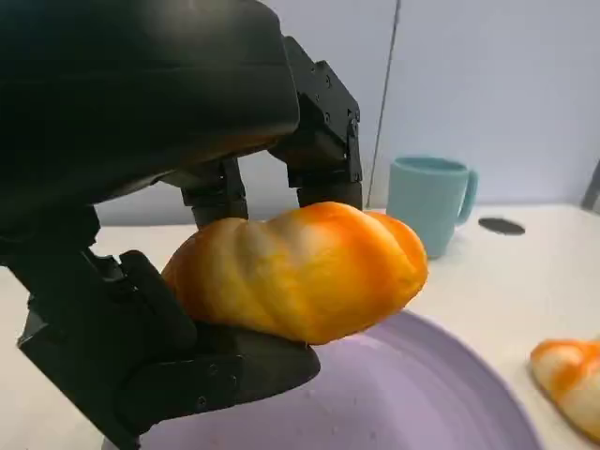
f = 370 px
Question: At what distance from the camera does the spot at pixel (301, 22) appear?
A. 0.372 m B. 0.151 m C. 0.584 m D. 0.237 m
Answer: A. 0.372 m

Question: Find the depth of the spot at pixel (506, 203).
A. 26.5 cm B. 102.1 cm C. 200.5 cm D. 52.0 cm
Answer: D. 52.0 cm

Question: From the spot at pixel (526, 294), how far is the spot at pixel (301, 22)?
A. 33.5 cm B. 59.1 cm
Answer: A. 33.5 cm

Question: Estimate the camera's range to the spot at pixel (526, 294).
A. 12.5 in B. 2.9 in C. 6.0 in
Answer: A. 12.5 in

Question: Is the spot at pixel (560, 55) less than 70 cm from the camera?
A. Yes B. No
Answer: A. Yes

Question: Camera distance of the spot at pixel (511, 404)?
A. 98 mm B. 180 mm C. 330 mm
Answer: B. 180 mm

